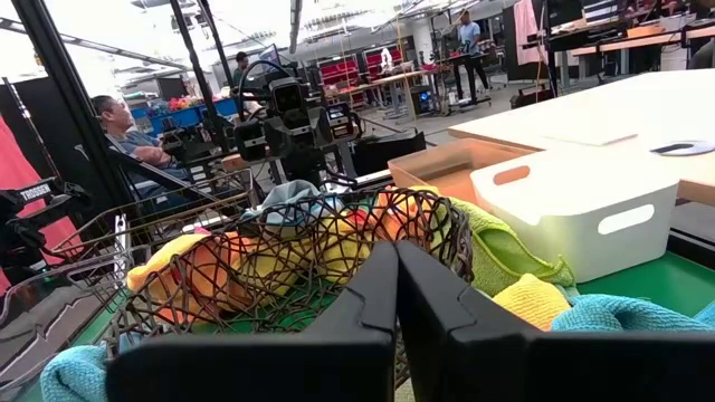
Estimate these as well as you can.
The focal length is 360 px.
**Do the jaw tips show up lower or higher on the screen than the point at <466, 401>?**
higher

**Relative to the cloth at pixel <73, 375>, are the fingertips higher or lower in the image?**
higher

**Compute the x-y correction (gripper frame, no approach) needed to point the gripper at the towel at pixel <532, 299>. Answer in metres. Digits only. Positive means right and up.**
(0.092, -0.072)

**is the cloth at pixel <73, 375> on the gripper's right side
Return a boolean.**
false

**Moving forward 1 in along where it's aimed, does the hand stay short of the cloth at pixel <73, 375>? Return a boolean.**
true

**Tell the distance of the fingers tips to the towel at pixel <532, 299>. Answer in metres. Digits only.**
0.142

